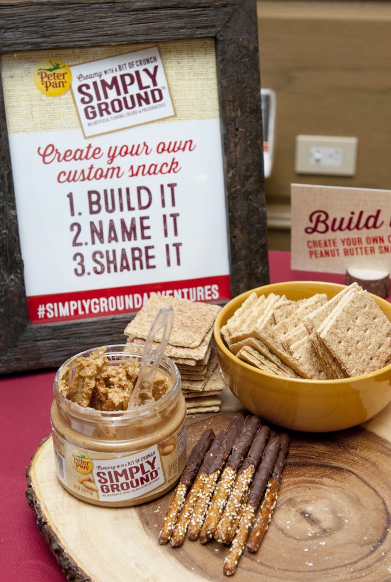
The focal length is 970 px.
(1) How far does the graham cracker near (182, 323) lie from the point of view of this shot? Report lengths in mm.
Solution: 730 mm from the camera.
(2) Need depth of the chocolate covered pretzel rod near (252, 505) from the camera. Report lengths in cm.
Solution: That's 63.2 cm.
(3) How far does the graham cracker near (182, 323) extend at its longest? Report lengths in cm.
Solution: I make the graham cracker near (182, 323) about 6.2 cm.
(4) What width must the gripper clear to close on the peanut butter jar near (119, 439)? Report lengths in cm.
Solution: About 8.7 cm.
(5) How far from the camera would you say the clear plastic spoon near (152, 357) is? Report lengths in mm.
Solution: The camera is 652 mm from the clear plastic spoon near (152, 357).
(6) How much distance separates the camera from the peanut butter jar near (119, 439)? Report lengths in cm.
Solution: About 62.7 cm.
